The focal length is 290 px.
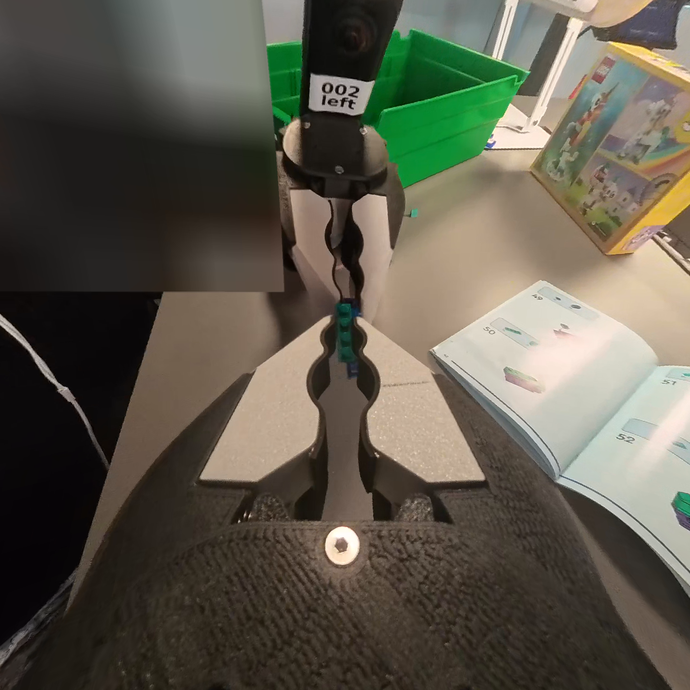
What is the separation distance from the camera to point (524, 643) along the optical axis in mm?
40

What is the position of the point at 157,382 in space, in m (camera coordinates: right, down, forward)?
(-0.140, 0.028, 0.216)

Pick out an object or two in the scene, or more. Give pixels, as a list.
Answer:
- green plate (344, 336)

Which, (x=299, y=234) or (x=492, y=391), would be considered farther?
(x=492, y=391)

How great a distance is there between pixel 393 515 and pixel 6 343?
253mm

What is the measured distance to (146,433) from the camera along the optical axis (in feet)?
0.64

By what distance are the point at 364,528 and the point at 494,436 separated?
4.2cm

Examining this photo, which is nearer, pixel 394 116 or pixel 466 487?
pixel 466 487

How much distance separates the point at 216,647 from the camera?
40 millimetres

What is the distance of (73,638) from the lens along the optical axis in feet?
0.14

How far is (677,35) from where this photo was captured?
2.17 meters

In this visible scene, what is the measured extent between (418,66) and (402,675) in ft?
2.19

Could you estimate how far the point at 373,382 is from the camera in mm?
96

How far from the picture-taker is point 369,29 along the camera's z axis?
145 mm

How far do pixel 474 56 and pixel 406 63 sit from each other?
0.12 meters

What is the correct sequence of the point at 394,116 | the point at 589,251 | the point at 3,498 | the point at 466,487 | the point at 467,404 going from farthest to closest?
the point at 589,251, the point at 394,116, the point at 3,498, the point at 467,404, the point at 466,487

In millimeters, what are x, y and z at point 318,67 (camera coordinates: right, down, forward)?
(-15, -158, 165)

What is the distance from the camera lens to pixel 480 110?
371mm
